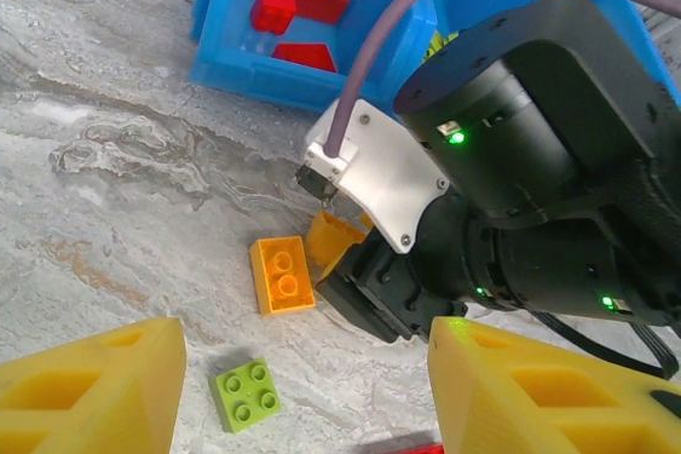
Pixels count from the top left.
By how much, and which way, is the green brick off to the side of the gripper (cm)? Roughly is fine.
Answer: 3 to the left
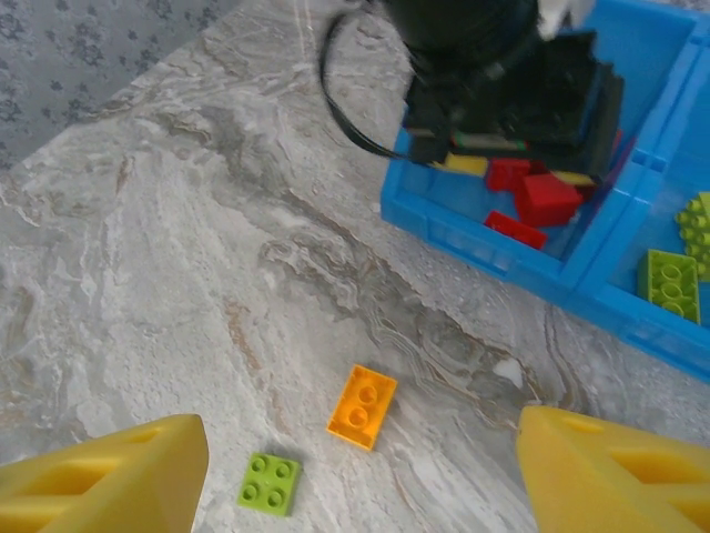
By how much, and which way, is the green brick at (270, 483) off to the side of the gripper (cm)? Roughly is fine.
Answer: 5 to the left
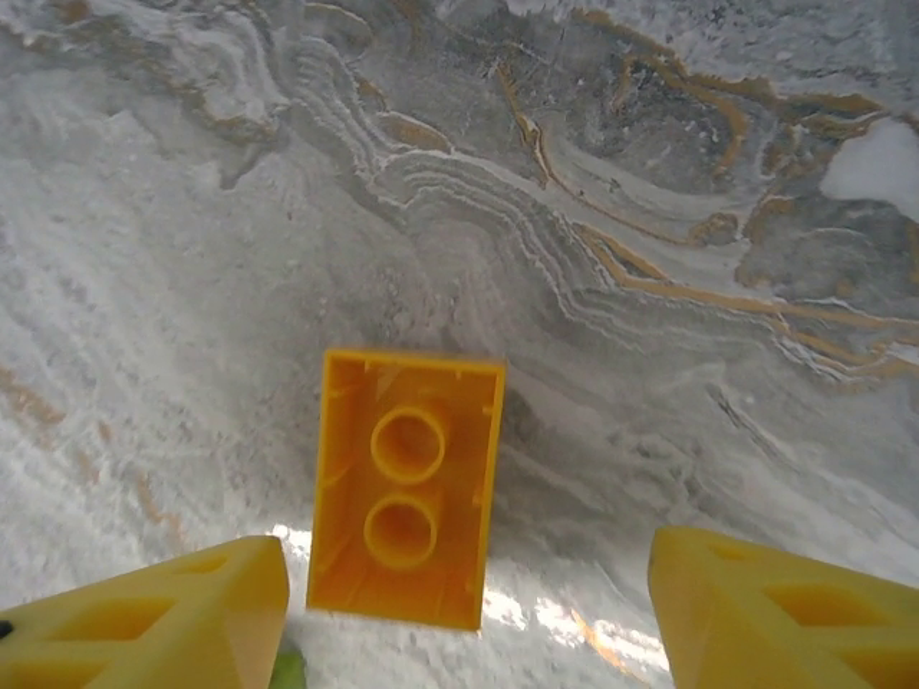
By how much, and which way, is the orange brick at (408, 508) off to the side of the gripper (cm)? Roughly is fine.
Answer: 1 to the left
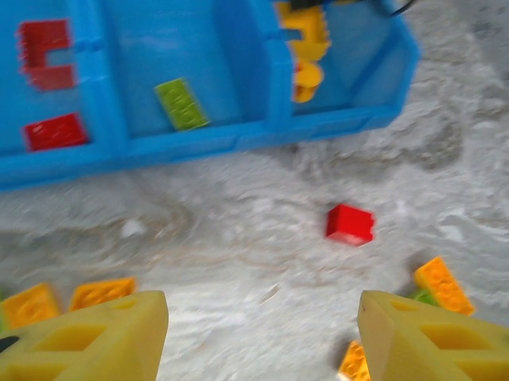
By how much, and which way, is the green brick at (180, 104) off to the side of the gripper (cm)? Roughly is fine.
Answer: 9 to the left
